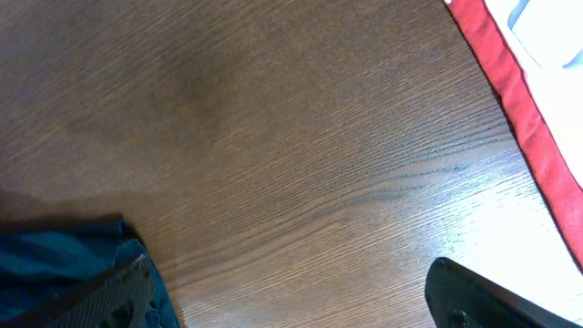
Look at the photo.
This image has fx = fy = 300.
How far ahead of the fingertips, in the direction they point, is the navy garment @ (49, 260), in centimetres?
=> 13.9 centimeters
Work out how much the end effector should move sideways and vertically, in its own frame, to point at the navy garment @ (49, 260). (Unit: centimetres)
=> 22.6 centimeters left, 12.6 centimeters down
